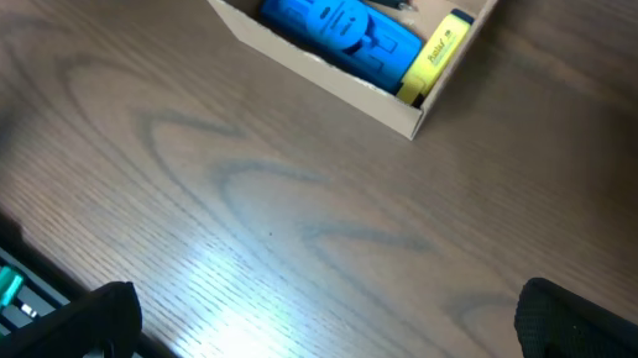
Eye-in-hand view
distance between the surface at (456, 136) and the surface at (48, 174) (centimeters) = 39.3
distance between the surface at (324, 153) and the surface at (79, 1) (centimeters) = 30.8
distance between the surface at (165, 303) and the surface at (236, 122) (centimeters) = 17.7
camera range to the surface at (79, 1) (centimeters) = 41.3
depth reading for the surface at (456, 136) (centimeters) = 34.8
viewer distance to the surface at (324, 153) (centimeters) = 36.2
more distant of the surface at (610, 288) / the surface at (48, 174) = surface at (48, 174)
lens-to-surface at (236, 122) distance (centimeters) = 37.7
